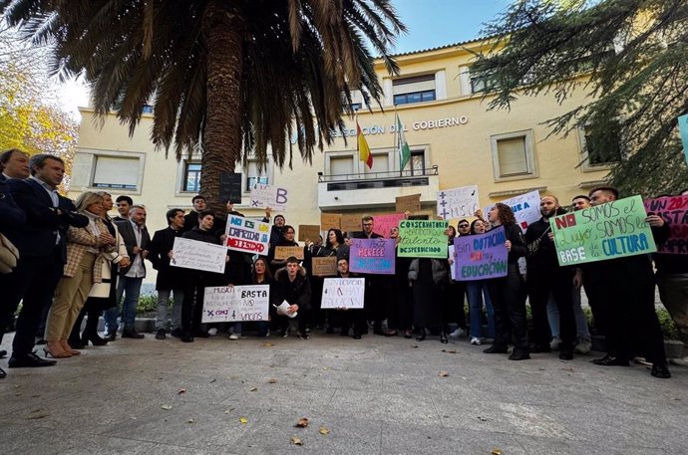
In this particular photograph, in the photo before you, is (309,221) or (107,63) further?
(309,221)

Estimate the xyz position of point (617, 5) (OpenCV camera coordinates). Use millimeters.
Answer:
(5494, -4464, 7055)

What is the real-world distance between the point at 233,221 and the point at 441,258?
11.5 ft

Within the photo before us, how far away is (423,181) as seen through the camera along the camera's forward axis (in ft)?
52.2

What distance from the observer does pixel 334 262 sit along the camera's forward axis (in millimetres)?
6324

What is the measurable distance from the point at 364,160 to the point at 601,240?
10.7 meters

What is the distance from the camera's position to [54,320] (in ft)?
12.8

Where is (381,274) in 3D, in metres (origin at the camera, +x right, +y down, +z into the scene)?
(0.66, 0.82, 6.17)

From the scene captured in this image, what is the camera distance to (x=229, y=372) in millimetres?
3346

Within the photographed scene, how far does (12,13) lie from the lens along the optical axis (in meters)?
6.55

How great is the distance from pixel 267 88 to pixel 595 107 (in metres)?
7.54

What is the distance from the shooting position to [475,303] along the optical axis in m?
5.40

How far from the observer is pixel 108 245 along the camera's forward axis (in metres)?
4.39

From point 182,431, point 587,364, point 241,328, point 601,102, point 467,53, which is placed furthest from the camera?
point 467,53

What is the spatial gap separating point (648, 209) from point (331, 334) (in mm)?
4766

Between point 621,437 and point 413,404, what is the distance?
50.4 inches

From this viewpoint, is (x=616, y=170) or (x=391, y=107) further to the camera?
(x=391, y=107)

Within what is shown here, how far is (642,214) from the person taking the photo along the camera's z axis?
381 cm

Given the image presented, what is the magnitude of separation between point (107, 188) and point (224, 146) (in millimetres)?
14526

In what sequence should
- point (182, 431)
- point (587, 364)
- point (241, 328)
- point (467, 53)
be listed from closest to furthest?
1. point (182, 431)
2. point (587, 364)
3. point (241, 328)
4. point (467, 53)

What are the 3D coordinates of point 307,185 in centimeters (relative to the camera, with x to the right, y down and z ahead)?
(-184, -212, 1777)

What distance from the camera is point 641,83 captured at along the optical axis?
6.61 meters

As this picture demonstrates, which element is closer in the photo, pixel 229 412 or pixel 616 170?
pixel 229 412
